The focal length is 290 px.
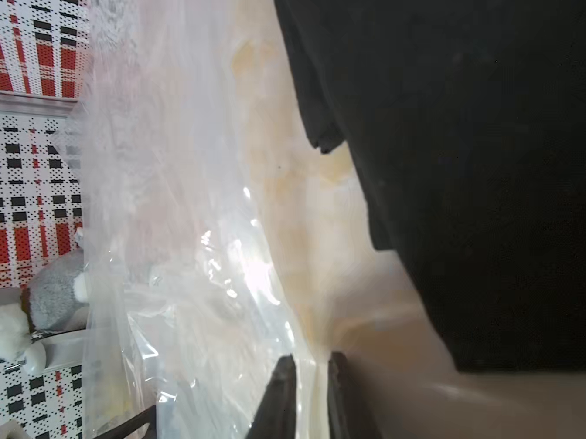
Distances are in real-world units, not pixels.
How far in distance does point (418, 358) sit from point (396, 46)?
0.240 feet

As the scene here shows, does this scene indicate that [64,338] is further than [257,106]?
Yes

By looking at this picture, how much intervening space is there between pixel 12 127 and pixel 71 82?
0.16 metres

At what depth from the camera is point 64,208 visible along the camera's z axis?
2.344 ft

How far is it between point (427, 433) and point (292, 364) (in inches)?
1.60

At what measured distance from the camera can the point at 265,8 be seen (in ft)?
0.35

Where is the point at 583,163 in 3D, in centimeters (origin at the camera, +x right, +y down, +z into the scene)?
(4.7, -0.9, 4.5)

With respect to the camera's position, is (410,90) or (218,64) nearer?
(410,90)

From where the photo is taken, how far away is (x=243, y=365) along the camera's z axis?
0.16 meters

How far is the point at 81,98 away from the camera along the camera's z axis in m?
0.61

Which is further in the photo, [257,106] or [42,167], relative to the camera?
[42,167]

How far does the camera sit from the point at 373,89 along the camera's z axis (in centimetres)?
6.9

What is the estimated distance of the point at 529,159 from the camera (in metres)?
0.05

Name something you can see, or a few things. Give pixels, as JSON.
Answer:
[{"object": "vacuum bag", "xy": [182, 227]}]

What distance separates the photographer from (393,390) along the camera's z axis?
0.275ft

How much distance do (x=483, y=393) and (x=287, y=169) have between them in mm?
84

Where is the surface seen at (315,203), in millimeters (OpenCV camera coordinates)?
(8, -5, 101)

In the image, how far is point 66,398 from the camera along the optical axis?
686 millimetres
